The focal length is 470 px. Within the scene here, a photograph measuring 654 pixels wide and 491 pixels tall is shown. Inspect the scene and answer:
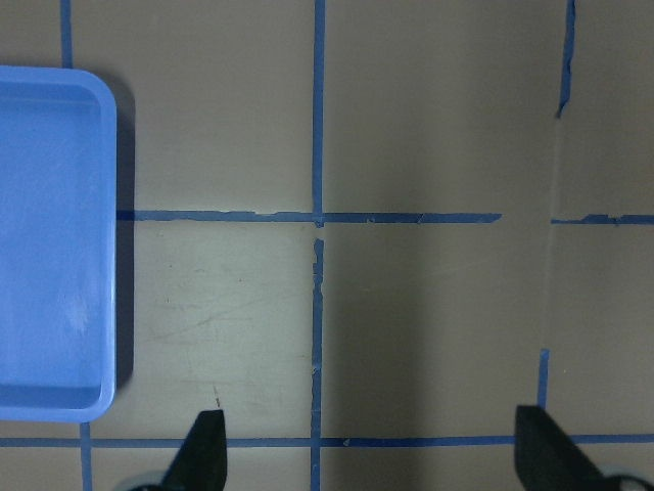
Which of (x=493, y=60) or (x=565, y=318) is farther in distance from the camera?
(x=565, y=318)

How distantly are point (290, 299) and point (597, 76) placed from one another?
0.38 meters

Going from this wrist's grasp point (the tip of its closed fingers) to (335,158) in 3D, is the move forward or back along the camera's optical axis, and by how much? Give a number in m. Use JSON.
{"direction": "forward", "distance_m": 0.302}

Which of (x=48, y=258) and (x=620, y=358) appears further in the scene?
(x=620, y=358)

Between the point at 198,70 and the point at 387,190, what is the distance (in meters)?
0.21

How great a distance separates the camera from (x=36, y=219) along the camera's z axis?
17.99 inches

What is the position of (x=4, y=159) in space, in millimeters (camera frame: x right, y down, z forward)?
(-312, -82, 449)

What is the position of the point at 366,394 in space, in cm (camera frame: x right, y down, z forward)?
(3.6, 15.7, 49.5)

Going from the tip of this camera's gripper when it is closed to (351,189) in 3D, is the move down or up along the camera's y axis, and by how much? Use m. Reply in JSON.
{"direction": "up", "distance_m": 0.113}

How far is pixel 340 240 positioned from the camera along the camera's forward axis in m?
0.47

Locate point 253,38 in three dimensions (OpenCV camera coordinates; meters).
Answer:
(-0.073, -0.195, 0.446)

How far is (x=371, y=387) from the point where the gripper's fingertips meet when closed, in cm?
34.7

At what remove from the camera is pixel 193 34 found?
443 millimetres

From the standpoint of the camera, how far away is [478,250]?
48.0 centimetres

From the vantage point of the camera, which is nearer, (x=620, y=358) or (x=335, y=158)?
(x=335, y=158)

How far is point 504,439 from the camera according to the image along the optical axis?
0.51 metres

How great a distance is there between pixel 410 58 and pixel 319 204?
0.539ft

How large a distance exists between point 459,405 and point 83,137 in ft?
1.52

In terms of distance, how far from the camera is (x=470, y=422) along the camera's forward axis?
0.50 m

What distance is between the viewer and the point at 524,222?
478 mm

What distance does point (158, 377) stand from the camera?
484mm

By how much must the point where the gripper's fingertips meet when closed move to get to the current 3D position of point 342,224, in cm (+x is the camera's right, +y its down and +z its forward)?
(-0.1, -7.9, 31.1)

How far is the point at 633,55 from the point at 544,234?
0.19 meters

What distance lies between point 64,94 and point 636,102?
551mm

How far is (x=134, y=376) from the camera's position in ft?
1.58
